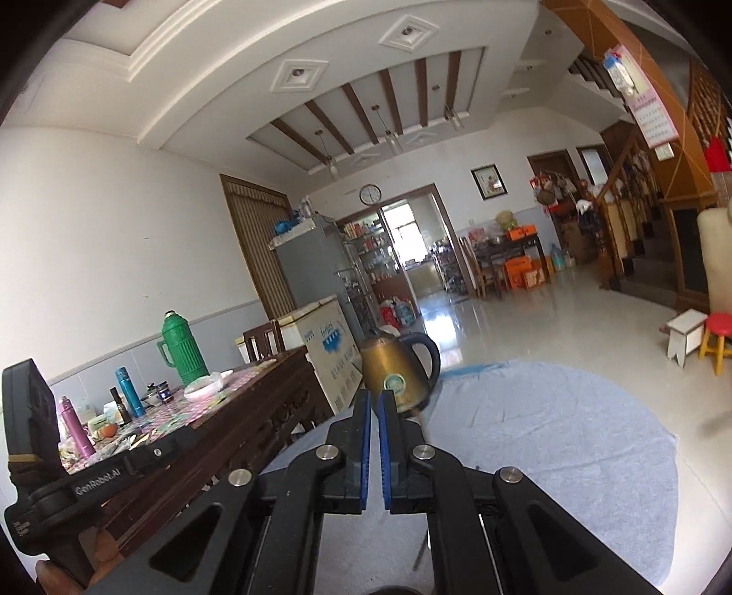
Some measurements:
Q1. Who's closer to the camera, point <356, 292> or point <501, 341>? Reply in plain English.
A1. Point <501, 341> is in front.

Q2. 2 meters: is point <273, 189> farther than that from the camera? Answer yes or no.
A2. Yes

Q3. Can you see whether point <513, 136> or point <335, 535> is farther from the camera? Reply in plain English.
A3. Point <513, 136> is the farther one.

